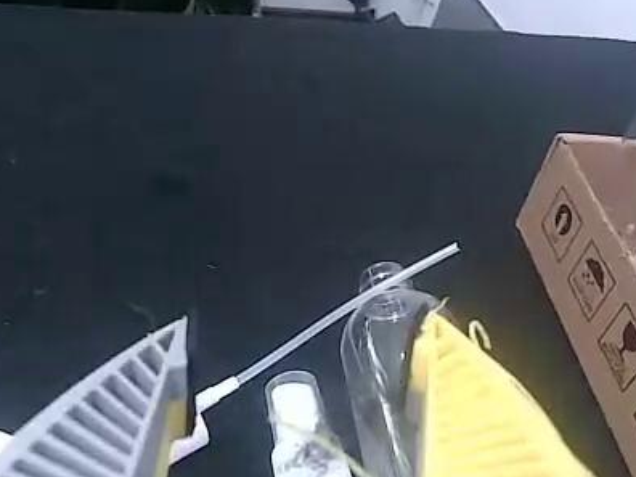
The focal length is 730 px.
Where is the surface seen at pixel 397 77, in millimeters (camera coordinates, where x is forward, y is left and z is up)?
(469, -50, 102)

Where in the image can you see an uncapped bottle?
(376,362)

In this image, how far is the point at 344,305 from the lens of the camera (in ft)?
1.015

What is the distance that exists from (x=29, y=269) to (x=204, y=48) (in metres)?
0.216

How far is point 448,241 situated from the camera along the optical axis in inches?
13.92

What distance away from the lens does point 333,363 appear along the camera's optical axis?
280mm

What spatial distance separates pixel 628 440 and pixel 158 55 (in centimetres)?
32.5

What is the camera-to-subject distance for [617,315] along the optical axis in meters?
0.289

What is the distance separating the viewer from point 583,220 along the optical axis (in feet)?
1.033

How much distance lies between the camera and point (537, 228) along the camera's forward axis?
351 mm

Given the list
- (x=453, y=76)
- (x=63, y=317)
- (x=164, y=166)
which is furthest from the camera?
(x=453, y=76)

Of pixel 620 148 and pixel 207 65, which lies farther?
pixel 207 65

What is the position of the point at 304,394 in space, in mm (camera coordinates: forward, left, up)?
(259, 5, -55)

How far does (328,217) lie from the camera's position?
350mm

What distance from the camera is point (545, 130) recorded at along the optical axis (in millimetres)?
450

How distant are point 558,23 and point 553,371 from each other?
42.15 inches

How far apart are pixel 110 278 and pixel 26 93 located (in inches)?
5.85

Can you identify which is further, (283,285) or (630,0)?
(630,0)
